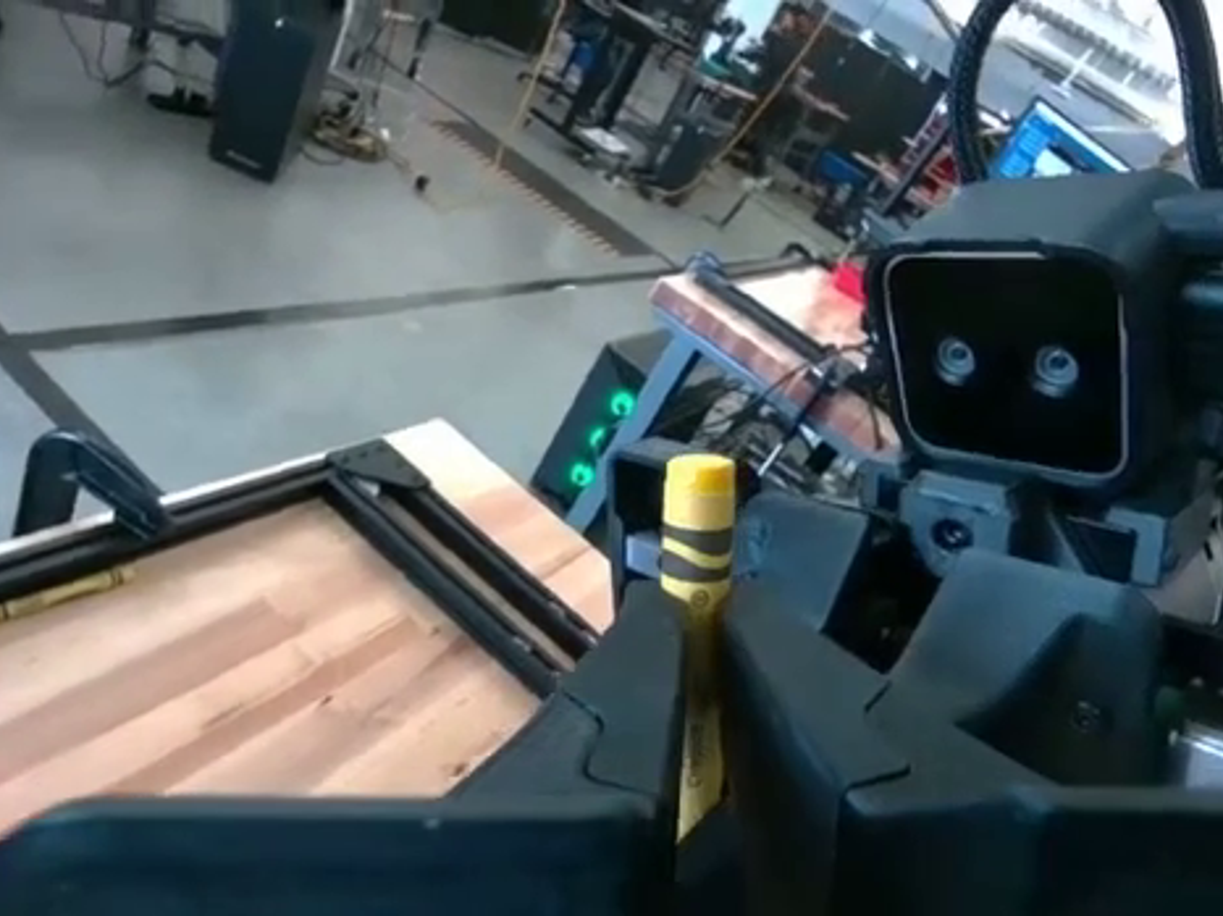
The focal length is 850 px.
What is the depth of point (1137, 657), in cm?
11.8
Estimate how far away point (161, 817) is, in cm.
3.5
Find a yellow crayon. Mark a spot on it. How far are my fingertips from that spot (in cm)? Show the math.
Where the fingertips would meet: at (701, 627), depth ≈ 11.0 cm
Yellow crayon: at (702, 473), depth ≈ 10.1 cm
Ahead = object depth − fingertip depth = 10.1 − 11.0 = -0.9 cm
Right of the fingertips ≈ -0.1 cm
Down from the fingertips ≈ -2.0 cm
Distance = √(ahead² + right² + down²) = √((-0.9)² + (-0.1)² + (-2.0)²) = 2.2 cm
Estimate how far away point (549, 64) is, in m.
5.641
